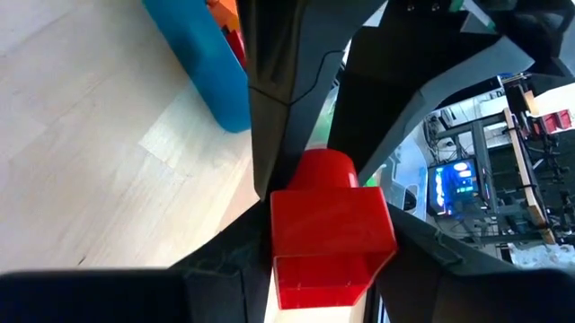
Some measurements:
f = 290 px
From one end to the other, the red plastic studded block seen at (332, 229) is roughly 5.4 cm.
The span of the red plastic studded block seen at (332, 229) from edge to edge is 3.1 cm.
